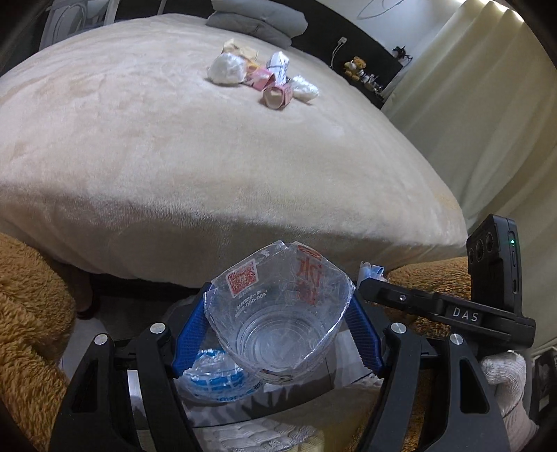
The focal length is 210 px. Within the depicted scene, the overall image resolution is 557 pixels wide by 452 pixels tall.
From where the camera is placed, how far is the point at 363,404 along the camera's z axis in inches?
12.02

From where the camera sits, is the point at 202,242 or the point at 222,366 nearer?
the point at 202,242

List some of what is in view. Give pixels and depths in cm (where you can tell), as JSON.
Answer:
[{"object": "curtain", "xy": [487, 121]}, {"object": "clear plastic cup", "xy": [278, 319]}, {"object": "beige bed", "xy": [208, 146], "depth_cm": 17.6}, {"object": "white printed wrapper", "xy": [278, 62], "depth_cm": 27.6}]

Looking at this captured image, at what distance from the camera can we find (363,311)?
87 mm

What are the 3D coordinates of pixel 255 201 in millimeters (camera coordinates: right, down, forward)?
(-22, -28, 189)

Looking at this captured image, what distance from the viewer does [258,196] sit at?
0.625 ft

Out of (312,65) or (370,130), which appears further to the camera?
(312,65)

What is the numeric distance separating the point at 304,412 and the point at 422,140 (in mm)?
1823

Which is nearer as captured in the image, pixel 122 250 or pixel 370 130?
pixel 122 250

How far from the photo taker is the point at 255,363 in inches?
3.10

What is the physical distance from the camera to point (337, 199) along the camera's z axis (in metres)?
0.238

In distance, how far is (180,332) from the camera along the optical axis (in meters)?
0.072

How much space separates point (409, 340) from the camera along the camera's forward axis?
6.4 cm

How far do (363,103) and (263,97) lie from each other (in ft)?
2.330

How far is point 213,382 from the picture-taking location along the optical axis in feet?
1.360

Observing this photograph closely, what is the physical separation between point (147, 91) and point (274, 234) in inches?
8.23

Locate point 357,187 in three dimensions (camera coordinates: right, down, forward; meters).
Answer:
(0.101, -0.058, 0.263)

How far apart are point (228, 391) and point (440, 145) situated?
176.0cm
